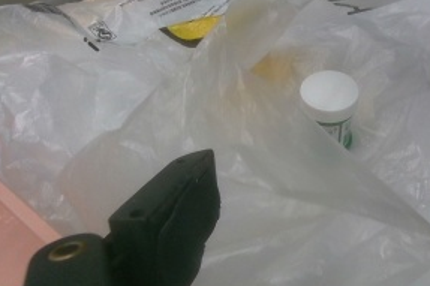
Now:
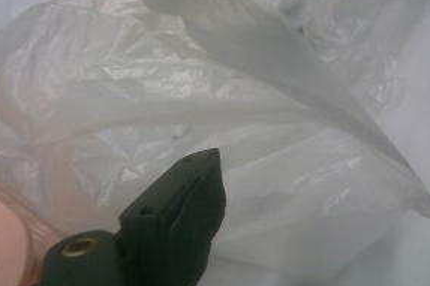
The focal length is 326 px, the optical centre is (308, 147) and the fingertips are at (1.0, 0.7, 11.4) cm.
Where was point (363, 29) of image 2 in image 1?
[399, 123]
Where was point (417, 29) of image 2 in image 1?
out of view
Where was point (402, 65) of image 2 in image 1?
out of view
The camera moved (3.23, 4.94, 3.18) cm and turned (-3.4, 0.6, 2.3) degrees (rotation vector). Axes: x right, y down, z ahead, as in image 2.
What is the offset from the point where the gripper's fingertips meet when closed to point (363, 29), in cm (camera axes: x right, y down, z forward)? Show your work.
In image 1: (399, 123)
Lens distortion: small
With the camera's turn undone = (399, 123) rotated by (3.4, -0.6, -2.3) degrees = (394, 100)
Shift in y = 100 - 29 = 71 px
Pixels from centre = 100 - 147 = -47 px
Depth = (focal length * move down - pixels from centre * move ahead) / shift = (326 * 4.94 - (-47) * 3.18) / 71 = (1610.44 - (-149.46)) / 71 = 1759.9 / 71 = 24.8 cm
Right of the camera = (x - centre x) * depth / focal length = (363 - 308) * 24.8 / 326 = 4.2 cm
Down from the camera = (y - centre y) * depth / focal length = (29 - 147) * 24.8 / 326 = -9.0 cm
Offset = (right, down, depth) - fingertips = (4.2, -9.0, 24.8) - (1.0, 0.7, 11.4) = (3.2, -9.7, 13.4) cm
Would the fingertips close on that exact spot? no
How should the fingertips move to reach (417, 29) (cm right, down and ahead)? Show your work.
In image 1: out of view, so can't triangulate
Depth by eye: about 24.2 cm
Right of the camera = (x - centre x) * depth / focal length = (417 - 308) * 24.2 / 326 = 8.1 cm
Down from the camera = (y - centre y) * depth / focal length = (29 - 147) * 24.2 / 326 = -8.8 cm
Offset = (right, down, depth) - fingertips = (8.1, -8.8, 24.2) - (1.0, 0.7, 11.4) = (7.1, -9.5, 12.8) cm
Would the fingertips close on that exact spot? no
